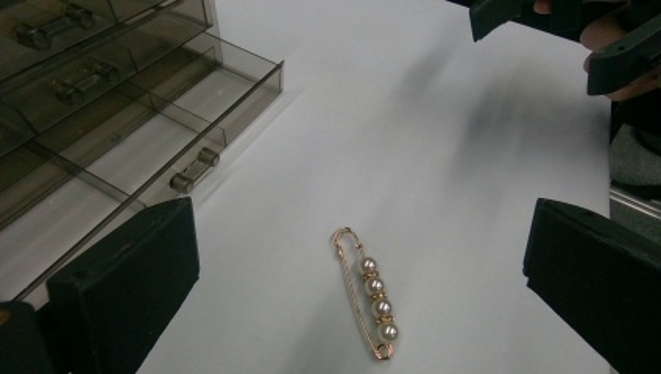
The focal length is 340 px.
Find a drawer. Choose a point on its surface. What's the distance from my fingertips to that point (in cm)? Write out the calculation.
Where the fingertips would meet: at (359, 209), depth ≈ 11.4 cm
Drawer: at (74, 81), depth ≈ 19.1 cm
Forward = object depth − fingertip depth = 19.1 − 11.4 = 7.7 cm
Right of the fingertips ≈ -15.5 cm
Down from the fingertips ≈ -6.7 cm
Distance = √(forward² + right² + down²) = √(7.7² + (-15.5)² + (-6.7)²) = 18.6 cm
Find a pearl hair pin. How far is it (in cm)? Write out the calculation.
Pixel: (382, 307)
Edge pixels: (351, 298), (383, 287)
Span in the image = √((383 − 351)² + (298 − 287)²) = 34 px
True span ≈ 1.9 cm
Distance = focal length × true span / span in the image = 340 × 1.9 / 34 = 19.0 cm
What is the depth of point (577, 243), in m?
0.068
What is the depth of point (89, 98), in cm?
20.2
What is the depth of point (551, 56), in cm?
37.6
